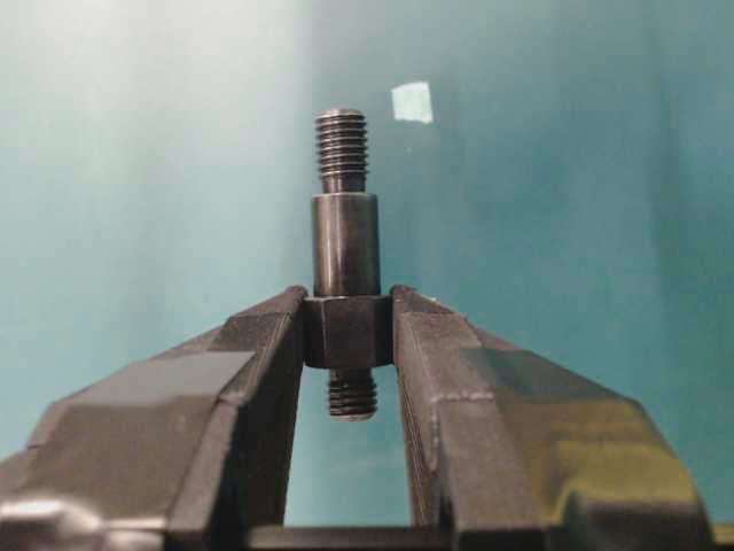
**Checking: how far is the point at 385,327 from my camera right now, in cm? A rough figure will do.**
15 cm

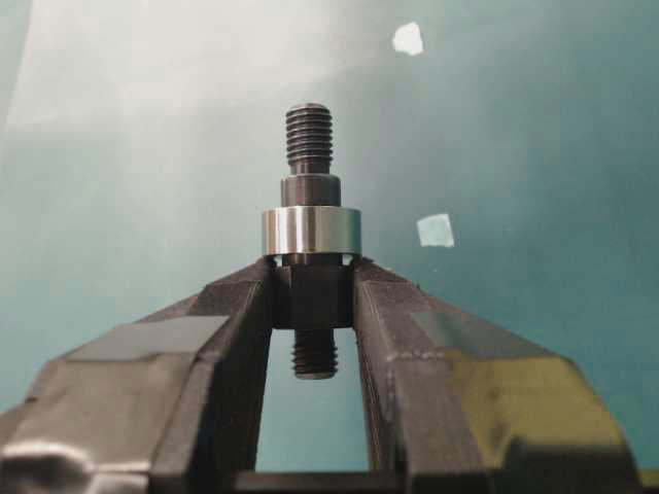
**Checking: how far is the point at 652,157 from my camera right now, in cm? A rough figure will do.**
21 cm

